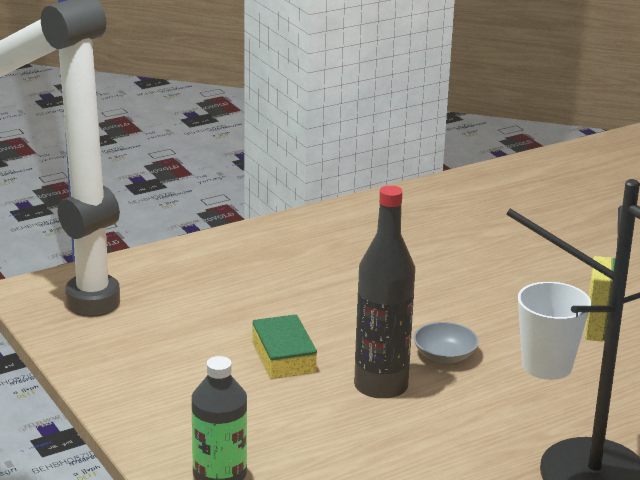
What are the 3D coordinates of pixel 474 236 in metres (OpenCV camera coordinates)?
(0.255, -0.006, 2.556)

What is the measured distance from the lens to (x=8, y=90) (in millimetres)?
4777

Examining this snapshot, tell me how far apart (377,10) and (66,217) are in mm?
964

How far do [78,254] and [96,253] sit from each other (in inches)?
1.08

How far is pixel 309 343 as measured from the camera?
2181 mm

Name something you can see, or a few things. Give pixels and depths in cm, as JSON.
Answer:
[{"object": "bottle", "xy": [385, 305], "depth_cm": 205.9}]

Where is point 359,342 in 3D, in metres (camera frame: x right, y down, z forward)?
(0.054, 0.140, 2.110)

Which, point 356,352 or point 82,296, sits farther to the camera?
point 82,296

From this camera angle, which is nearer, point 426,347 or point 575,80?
point 426,347

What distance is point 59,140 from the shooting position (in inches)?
175.71

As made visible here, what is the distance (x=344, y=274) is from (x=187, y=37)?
8.224ft

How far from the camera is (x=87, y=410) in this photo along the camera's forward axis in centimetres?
208.7

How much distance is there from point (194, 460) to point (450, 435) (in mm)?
349

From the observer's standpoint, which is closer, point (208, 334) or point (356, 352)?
point (356, 352)

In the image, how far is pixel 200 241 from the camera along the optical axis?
251.7 centimetres

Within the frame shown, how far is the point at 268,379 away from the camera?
2165 mm

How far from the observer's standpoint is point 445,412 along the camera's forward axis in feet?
6.903

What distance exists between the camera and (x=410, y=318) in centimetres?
209.3
